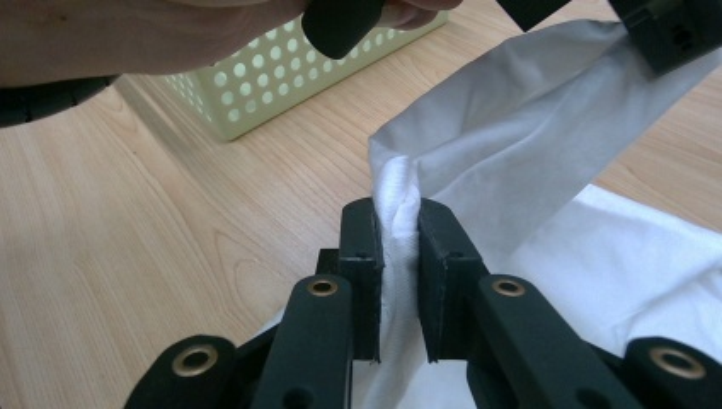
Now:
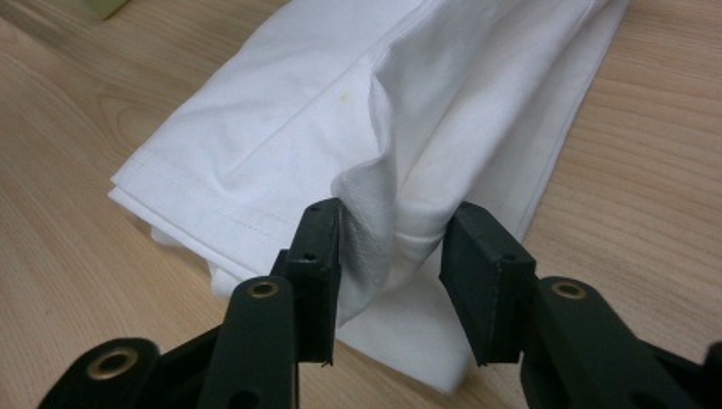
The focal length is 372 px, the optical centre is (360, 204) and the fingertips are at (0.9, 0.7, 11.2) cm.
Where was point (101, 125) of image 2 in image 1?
[216, 269]
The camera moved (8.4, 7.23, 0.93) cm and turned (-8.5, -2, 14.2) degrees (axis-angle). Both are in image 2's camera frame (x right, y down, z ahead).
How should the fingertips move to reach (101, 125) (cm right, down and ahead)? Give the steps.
Match in image 1: (216, 269)
Lens distortion: small
Corrected for the turn = (216, 269) rotated by (8.5, 2, -14.2) degrees = (246, 244)
Parallax in x = 246 − 101 = 145 px
Pixels from centre = 246 − 360 = -114 px
Depth = (focal length × move right − pixels from centre × move ahead) / parallax = (372 × 8.4 − (-114) × 0.93) / 145 = (3124.8 − (-106.02)) / 145 = 3230.82 / 145 = 22.3 cm
Right of the camera ≈ -15.7 cm
Down from the camera ≈ -4.8 cm
Offset = (right, down, depth) − fingertips = (-15.7, -4.8, 22.3) − (0.9, 0.7, 11.2) = (-16.6, -5.5, 11.1) cm
Is that point where the fingertips would close? no
